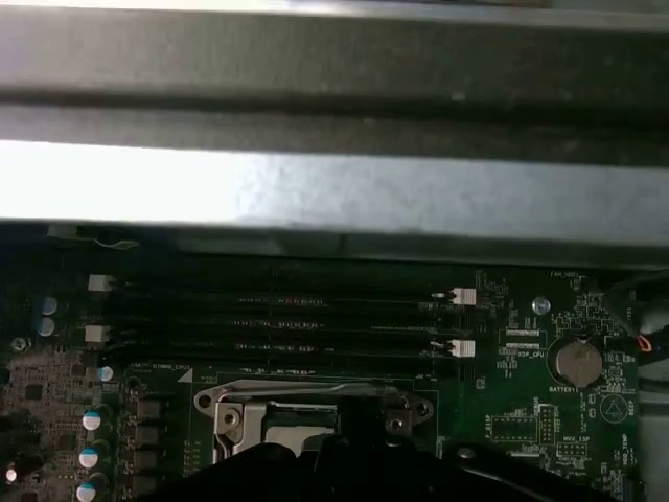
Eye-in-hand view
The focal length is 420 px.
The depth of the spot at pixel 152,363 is 7.1 inches.
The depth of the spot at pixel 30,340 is 7.1 inches.
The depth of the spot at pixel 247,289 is 7.2 inches.
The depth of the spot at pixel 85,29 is 1.4 inches.
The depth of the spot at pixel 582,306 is 7.2 inches.
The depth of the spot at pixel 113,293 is 6.7 inches.
